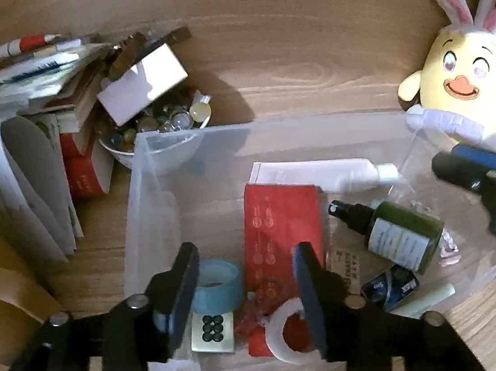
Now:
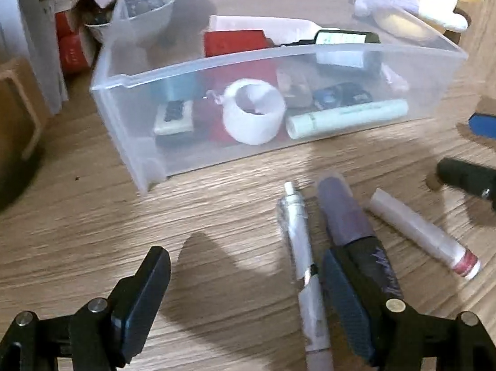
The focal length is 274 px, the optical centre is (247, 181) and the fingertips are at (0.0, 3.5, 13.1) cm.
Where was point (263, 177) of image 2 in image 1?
out of view
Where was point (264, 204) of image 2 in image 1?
out of view
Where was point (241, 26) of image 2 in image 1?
[289, 178]
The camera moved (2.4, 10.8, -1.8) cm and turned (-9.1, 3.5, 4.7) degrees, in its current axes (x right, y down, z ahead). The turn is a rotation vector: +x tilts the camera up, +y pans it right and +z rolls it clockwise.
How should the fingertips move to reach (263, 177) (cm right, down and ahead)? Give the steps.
Same point in image 1: out of view, so can't triangulate
Estimated depth ≈ 16.7 cm
Right of the camera = (x - centre x) · depth / focal length = (263 - 247) · 16.7 / 274 = 1.0 cm
Down from the camera = (y - centre y) · depth / focal length = (177 - 181) · 16.7 / 274 = -0.2 cm
From the fingertips = (right, down, depth) - fingertips = (1.0, -0.2, 16.7) - (0.0, 3.5, 13.1) = (1.0, -3.7, 3.6) cm
If I closed now, would that point be between the fingertips? no
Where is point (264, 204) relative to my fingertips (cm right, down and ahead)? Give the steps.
Same point in image 1: out of view, so can't triangulate
Estimated depth ≈ 15.5 cm
Right of the camera = (x - centre x) · depth / focal length = (264 - 247) · 15.5 / 274 = 1.0 cm
Down from the camera = (y - centre y) · depth / focal length = (204 - 181) · 15.5 / 274 = 1.3 cm
From the fingertips = (right, down, depth) - fingertips = (1.0, 1.3, 15.5) - (0.0, 3.5, 13.1) = (1.0, -2.2, 2.4) cm
If I closed now, would that point be between the fingertips? no
